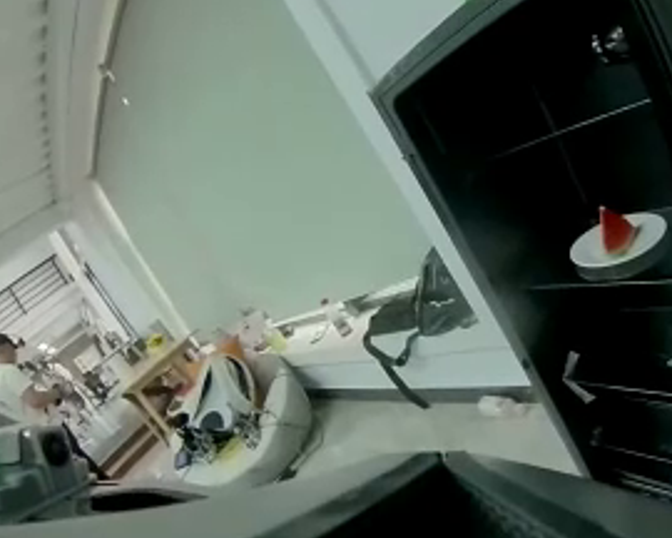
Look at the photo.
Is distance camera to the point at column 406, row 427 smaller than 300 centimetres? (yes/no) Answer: yes
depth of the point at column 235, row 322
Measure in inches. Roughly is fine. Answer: approx. 114 inches
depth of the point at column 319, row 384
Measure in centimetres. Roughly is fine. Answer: approx. 231 centimetres
